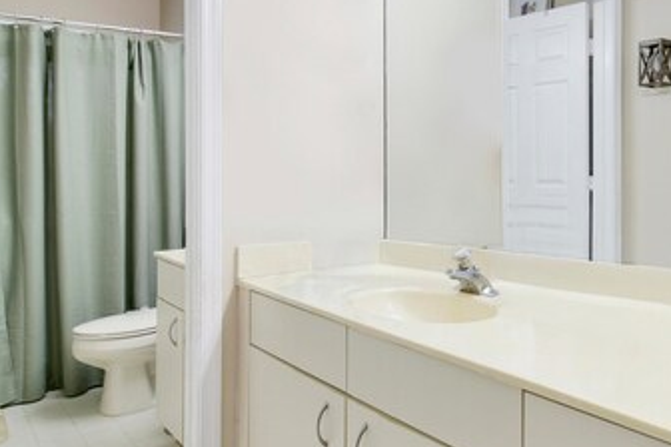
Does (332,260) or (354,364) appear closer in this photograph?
(354,364)

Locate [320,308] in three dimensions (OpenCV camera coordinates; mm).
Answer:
(-25, 190, 1436)

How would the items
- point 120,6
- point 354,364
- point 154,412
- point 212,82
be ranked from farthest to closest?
point 120,6 > point 154,412 > point 212,82 > point 354,364

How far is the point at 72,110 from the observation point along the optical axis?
322 centimetres

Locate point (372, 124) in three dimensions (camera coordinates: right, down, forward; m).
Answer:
(0.13, -0.34, 2.09)

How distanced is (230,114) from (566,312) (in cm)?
107

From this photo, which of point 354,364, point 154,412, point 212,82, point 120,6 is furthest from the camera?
point 120,6

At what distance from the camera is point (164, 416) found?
98.6 inches

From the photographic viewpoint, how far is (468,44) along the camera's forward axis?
187 cm

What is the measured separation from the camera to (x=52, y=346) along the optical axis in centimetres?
327

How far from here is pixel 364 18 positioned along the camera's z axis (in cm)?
205

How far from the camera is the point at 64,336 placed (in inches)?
128

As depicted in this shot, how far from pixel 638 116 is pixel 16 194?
9.29ft

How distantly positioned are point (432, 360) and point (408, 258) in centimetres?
94

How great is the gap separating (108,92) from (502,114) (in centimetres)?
226

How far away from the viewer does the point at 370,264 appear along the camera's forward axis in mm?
2123

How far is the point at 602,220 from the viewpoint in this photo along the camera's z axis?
1458 millimetres

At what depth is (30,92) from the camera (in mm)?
3104

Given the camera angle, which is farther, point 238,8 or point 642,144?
point 238,8

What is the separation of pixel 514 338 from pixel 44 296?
2704mm

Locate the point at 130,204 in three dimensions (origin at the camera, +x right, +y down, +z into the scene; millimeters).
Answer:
(-1022, -107, 3400)

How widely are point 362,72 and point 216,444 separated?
122cm
